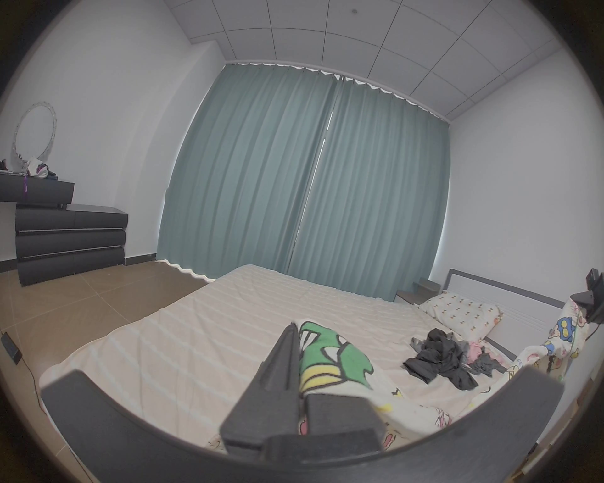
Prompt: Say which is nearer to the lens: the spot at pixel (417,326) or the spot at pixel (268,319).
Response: The spot at pixel (268,319).

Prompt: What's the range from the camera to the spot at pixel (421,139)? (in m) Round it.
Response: Approximately 1.5 metres.

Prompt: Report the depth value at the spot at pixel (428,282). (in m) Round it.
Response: Approximately 1.6 metres.

